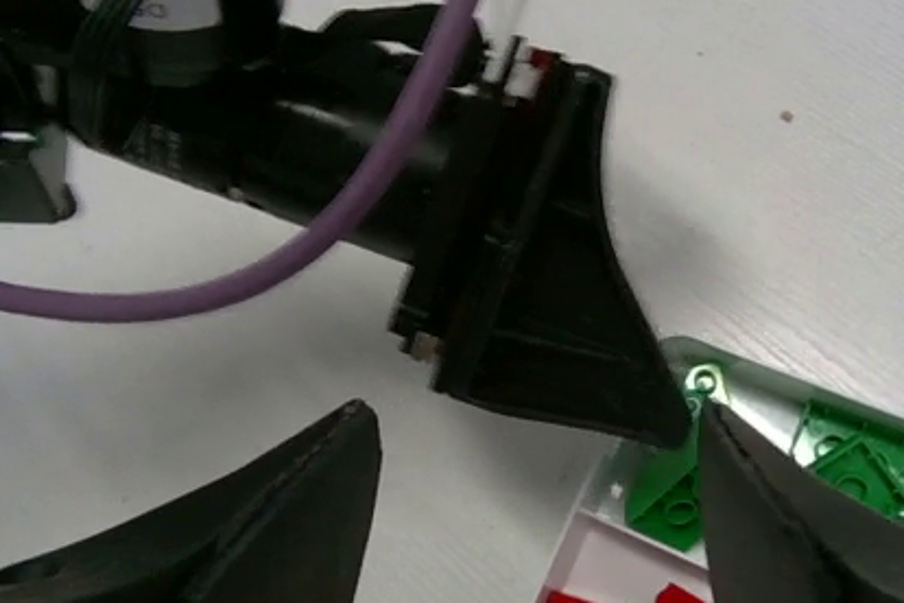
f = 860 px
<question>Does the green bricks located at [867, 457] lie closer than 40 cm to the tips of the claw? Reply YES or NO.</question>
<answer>YES.</answer>
